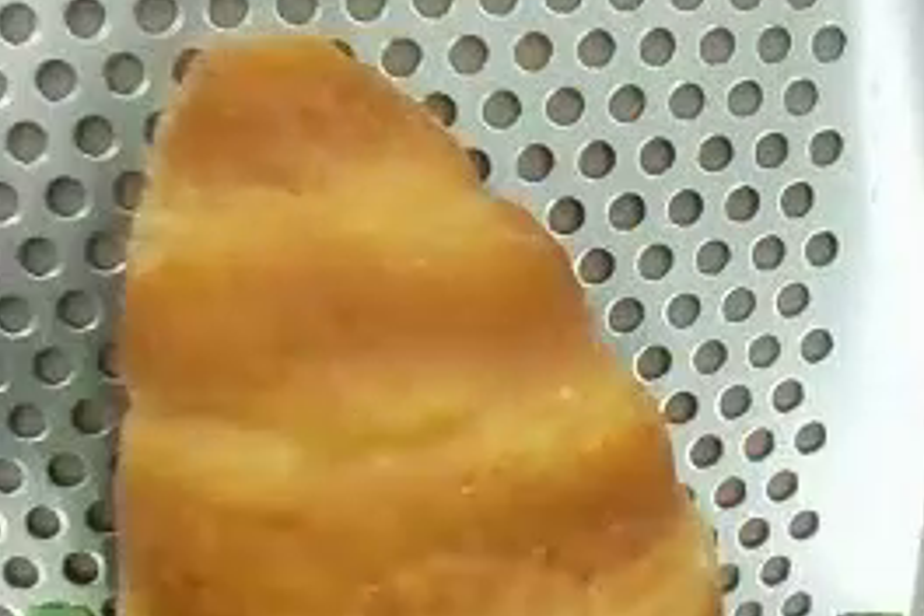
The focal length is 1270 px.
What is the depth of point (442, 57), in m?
0.15
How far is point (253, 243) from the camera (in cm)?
12.0
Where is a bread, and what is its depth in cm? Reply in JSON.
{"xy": [390, 537], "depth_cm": 11.8}
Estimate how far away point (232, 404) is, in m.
0.12
